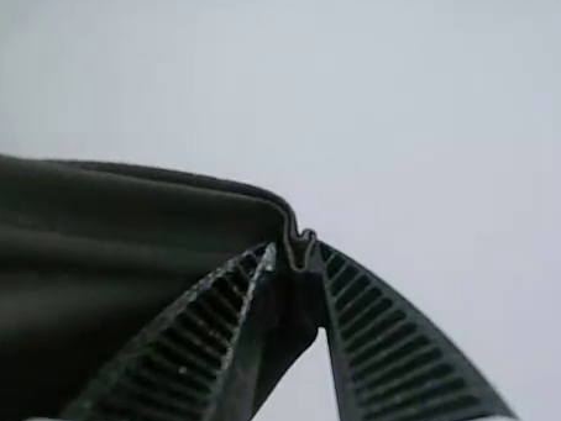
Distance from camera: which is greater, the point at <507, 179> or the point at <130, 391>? the point at <507, 179>
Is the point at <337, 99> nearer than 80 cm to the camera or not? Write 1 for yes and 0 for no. 1
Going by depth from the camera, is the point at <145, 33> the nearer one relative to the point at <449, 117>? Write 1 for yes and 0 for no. 0
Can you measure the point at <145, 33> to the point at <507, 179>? 35.8 cm
